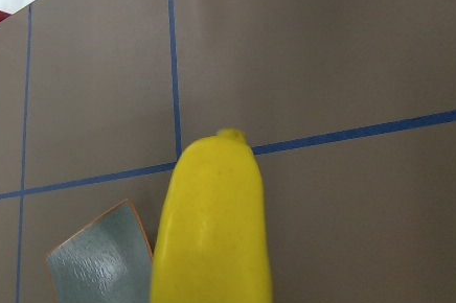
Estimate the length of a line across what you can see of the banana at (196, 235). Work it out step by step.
Physical size ≈ 3.4 cm
Endpoints: (158, 235), (265, 235)
Apparent size = 265 − 158 = 107 px
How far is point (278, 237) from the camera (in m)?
0.54
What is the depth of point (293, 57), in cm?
57.5
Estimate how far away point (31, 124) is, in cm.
94.7
